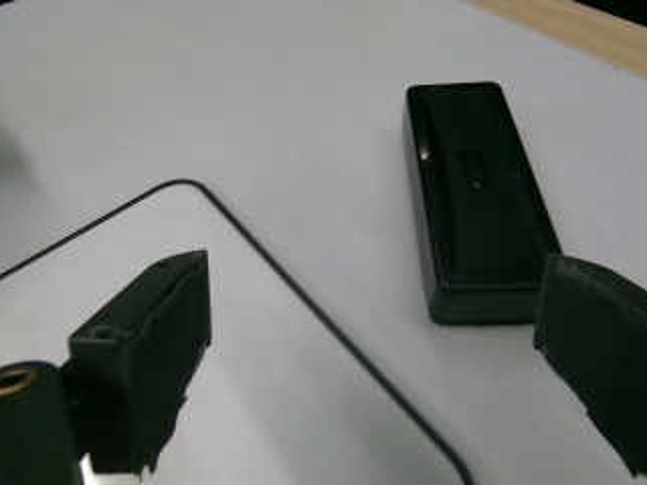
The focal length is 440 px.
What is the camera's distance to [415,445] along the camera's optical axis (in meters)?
0.151

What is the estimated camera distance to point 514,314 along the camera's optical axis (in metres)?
0.170

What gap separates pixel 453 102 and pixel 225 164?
0.126m

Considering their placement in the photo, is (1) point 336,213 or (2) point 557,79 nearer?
(1) point 336,213

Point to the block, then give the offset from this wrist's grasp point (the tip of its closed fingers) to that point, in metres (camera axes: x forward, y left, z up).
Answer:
(478,199), offset (0.071, -0.055, 0.025)

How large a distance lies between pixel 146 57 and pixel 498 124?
10.01 inches

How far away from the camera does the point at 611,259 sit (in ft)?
0.627

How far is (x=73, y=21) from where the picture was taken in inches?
14.41

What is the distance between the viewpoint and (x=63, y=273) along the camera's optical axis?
20.8 cm

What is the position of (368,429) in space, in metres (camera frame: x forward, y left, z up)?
(0.155, -0.016, -0.066)

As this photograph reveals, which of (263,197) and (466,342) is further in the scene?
(263,197)

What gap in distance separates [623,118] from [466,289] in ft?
0.548

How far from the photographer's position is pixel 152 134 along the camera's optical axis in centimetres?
26.9

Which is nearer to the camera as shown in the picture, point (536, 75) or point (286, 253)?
point (286, 253)

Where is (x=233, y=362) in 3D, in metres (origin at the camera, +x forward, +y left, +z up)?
(0.174, 0.036, -0.048)

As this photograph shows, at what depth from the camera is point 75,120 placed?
0.284 metres

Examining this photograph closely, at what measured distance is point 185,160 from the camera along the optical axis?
0.827 feet
